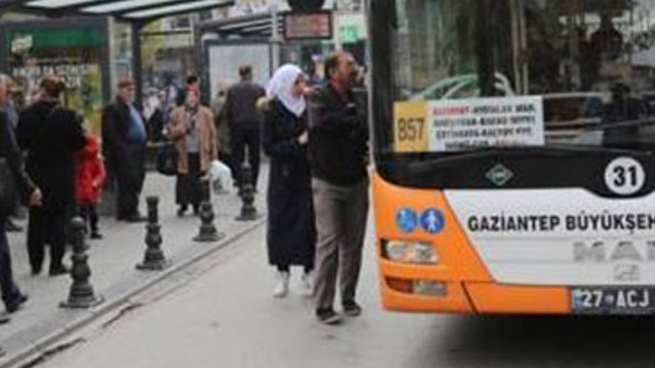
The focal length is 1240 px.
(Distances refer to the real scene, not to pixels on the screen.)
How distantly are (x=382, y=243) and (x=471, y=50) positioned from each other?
1.15m

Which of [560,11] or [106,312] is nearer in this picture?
[560,11]

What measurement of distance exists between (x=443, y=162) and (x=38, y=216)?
5496mm

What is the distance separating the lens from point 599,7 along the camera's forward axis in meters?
6.36

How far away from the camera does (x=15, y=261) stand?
11.9 m

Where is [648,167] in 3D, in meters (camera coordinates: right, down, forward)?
(1.59, -0.08, 6.17)

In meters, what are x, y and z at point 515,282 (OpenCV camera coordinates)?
(0.96, 0.50, 6.38)

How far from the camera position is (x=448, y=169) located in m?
6.45

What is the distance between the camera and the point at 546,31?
21.0ft

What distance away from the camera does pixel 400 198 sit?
6598mm

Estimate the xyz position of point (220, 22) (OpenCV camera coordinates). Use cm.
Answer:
(-204, -306, 2342)

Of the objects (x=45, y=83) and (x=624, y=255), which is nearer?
(x=624, y=255)

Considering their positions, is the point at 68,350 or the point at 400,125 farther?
the point at 68,350

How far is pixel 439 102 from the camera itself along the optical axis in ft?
21.4

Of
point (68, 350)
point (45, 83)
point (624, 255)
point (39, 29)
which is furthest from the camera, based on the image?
point (39, 29)

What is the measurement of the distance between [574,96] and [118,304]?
4555 mm

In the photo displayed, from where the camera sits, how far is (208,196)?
1358cm

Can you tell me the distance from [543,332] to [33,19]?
918 cm

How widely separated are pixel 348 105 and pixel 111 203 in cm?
752

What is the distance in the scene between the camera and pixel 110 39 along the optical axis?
14825 millimetres

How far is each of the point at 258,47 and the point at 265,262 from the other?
11903mm

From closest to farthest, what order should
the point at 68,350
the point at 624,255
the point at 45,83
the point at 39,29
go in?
the point at 624,255 → the point at 68,350 → the point at 45,83 → the point at 39,29

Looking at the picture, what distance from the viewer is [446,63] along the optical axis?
6.53 metres
